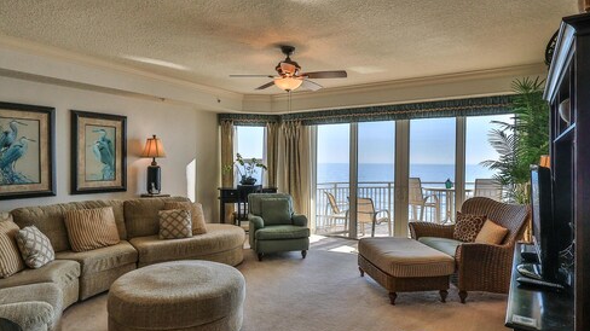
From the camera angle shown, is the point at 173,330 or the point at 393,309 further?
the point at 393,309

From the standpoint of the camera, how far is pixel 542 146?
3539mm

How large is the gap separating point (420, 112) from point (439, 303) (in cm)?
285

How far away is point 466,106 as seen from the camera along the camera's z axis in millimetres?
4829

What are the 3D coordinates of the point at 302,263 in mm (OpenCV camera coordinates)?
(101, 1309, 4622)

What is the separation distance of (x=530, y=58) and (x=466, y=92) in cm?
85

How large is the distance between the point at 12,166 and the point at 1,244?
4.06 ft

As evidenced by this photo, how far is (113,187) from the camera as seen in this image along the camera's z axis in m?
4.68

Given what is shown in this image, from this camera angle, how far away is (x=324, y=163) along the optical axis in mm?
6391

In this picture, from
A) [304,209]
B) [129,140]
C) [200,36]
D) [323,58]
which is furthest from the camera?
[304,209]

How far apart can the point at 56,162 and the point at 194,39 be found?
7.72ft

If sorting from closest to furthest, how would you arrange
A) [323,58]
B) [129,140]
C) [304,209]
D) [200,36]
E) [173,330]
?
[173,330] < [200,36] < [323,58] < [129,140] < [304,209]

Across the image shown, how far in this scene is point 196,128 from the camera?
5915 mm

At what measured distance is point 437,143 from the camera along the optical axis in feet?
17.1

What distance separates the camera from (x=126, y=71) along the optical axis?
4.38m

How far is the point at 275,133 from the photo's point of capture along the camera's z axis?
257 inches

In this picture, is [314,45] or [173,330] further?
[314,45]

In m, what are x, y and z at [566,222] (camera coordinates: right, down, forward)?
(1.66, 0.35, 2.14)

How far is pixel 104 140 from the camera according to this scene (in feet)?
15.0

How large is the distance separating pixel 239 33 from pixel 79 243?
2.68 metres

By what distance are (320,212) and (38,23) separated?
16.6 feet

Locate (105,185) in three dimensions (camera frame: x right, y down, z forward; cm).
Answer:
(-255, 26, 460)

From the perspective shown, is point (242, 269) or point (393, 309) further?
point (242, 269)
